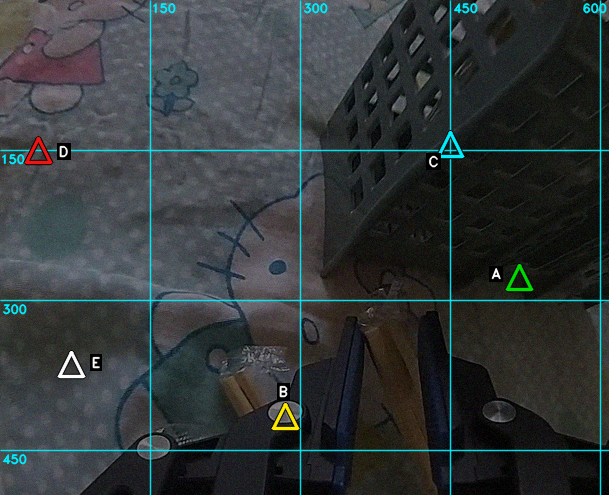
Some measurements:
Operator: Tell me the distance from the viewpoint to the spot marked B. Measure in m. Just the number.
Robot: 0.079
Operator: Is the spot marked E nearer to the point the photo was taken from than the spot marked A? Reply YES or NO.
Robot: YES
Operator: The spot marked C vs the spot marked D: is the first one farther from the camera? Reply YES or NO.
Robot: NO
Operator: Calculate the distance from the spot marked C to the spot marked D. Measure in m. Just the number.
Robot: 0.125
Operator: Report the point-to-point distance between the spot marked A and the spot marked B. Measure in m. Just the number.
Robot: 0.140
